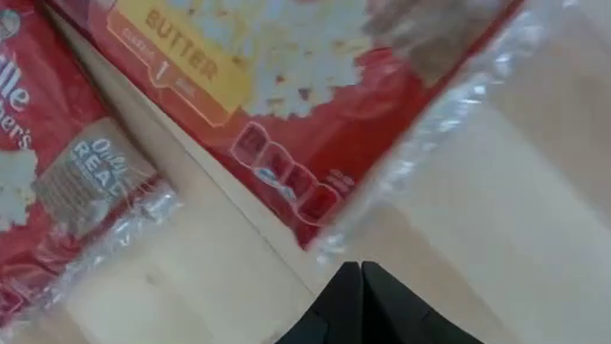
[request] need to line up on the popcorn bag located at <53, 190>, how much each way
Answer in centimeters. Answer in a sentence.
[reply] Depth aside, aligning with the popcorn bag located at <53, 190> needs a move of 11.0 centimetres to the left and 1.4 centimetres up.
[request] I want to know how far the popcorn bag located at <53, 190> is from the camera. Answer in centimeters. Answer in a sentence.
[reply] The distance between the lens and the popcorn bag located at <53, 190> is 14.0 centimetres.
